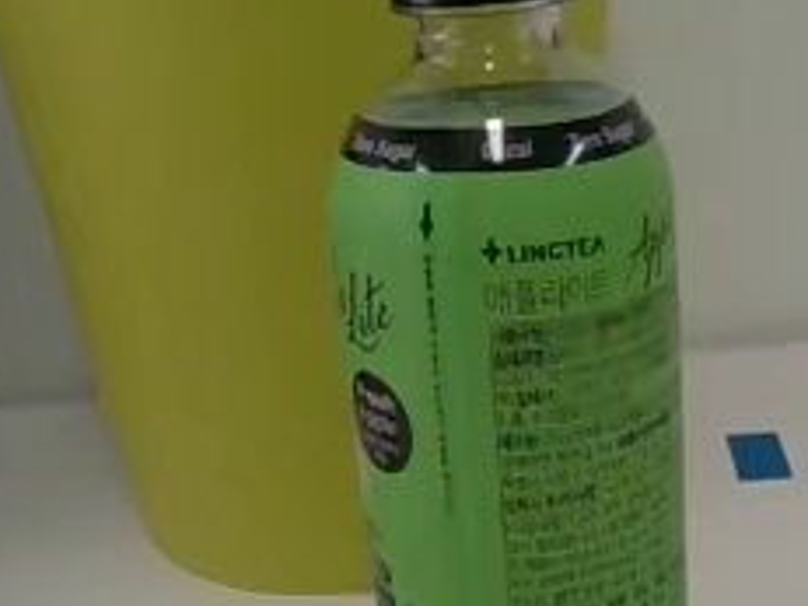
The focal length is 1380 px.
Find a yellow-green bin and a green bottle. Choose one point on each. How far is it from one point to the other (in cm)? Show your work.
Yellow-green bin: pixel (183, 29), depth ≈ 34.2 cm
Green bottle: pixel (505, 260), depth ≈ 22.3 cm
Offset across the image ≈ 10.7 cm
Depth offset = 34.2 − 22.3 = 11.9 cm
Distance = √(offset across the image² + depth offset²) = √(10.7² + 11.9²) = 16.0 cm
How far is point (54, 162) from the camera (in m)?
0.38
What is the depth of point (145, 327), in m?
0.40
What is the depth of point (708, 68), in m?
0.54
